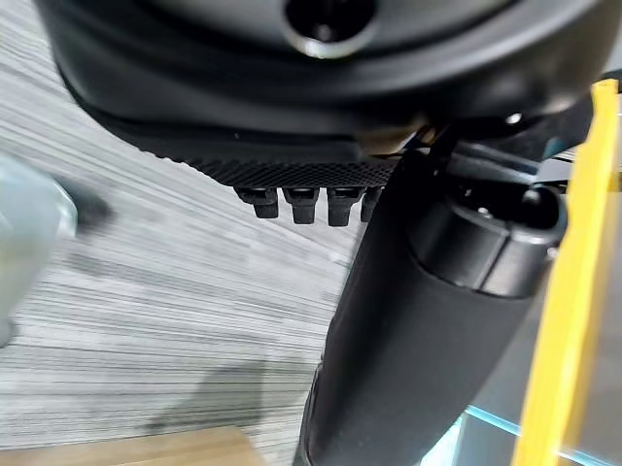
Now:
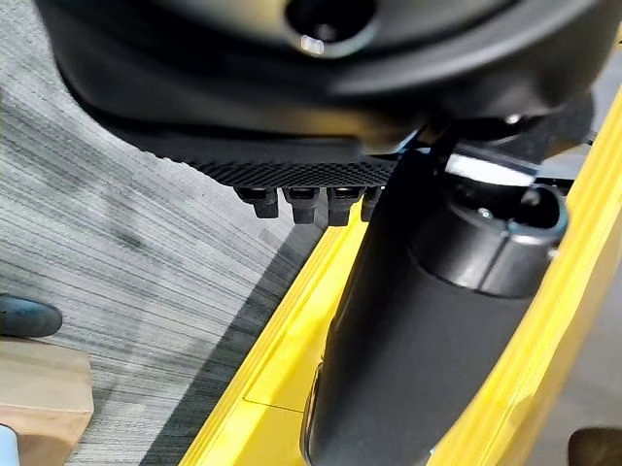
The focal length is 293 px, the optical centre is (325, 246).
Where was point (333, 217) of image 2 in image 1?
on the gripper
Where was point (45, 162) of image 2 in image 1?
[183, 306]
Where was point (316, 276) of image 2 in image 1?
hidden
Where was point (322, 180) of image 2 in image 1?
on the gripper
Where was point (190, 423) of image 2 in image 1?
hidden
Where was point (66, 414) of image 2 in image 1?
out of view
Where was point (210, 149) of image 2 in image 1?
on the gripper
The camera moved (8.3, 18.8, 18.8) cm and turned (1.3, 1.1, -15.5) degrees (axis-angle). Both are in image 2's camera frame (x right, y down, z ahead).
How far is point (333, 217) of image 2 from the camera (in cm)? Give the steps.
Match in image 1: it moves with the camera, so can't triangulate
Depth by eye ≈ 19.7 cm
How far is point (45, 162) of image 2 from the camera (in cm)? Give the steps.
Match in image 1: (183, 306)
Lens distortion: small
Corrected for the turn = (183, 306) rotated by (-1.3, -1.1, 15.5) degrees = (164, 272)
Shift in x = 164 − 45 = 119 px
Pixels from centre = 164 − 325 = -161 px
Depth = (focal length × move right − pixels from centre × move ahead) / shift = (293 × 8.3 − (-161) × 18.8) / 119 = (2431.9 − (-3026.8)) / 119 = 5458.7 / 119 = 45.9 cm
